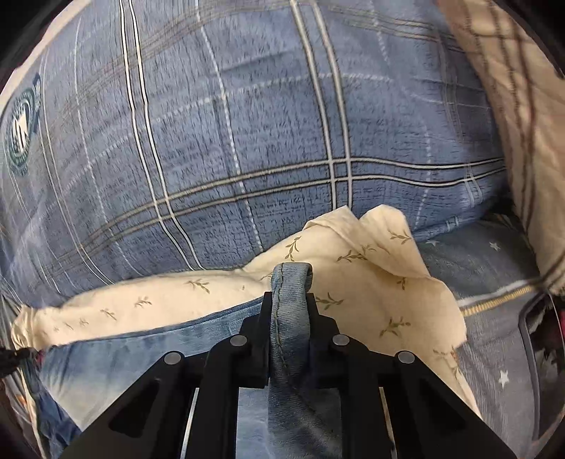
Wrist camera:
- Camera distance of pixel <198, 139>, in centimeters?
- 14.3 centimetres
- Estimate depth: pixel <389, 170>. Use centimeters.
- 15.4 centimetres
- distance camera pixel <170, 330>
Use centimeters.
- 15.8 centimetres
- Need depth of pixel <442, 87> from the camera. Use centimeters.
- 12.3 centimetres
